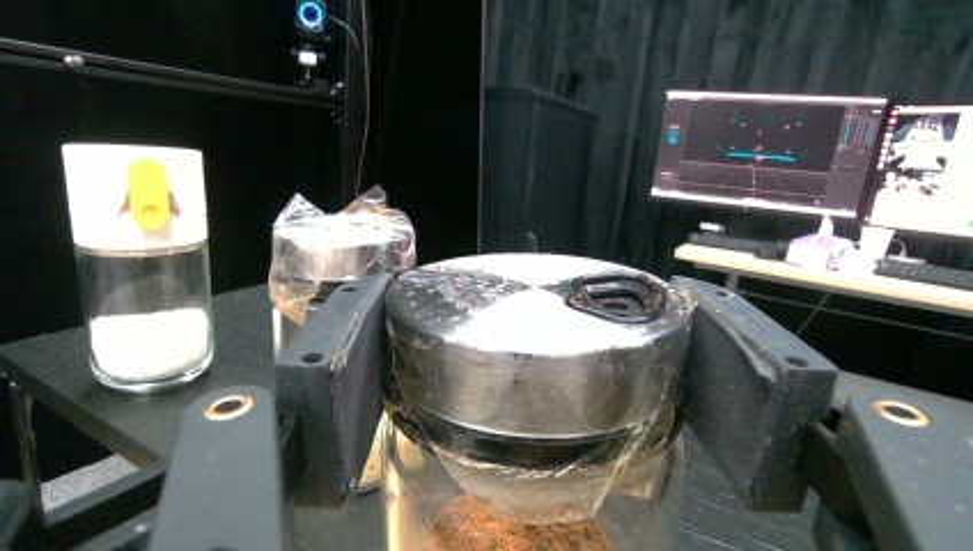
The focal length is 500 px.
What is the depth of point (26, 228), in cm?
93.6
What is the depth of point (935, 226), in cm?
134.7
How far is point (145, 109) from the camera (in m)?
1.037
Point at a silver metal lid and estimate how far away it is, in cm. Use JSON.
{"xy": [542, 338], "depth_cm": 6.3}
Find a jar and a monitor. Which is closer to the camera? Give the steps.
Jar: at (531, 379), depth ≈ 6.0 cm
Monitor: at (760, 152), depth ≈ 154.8 cm
Compare the depths: 6.0 < 154.8
Closer: jar
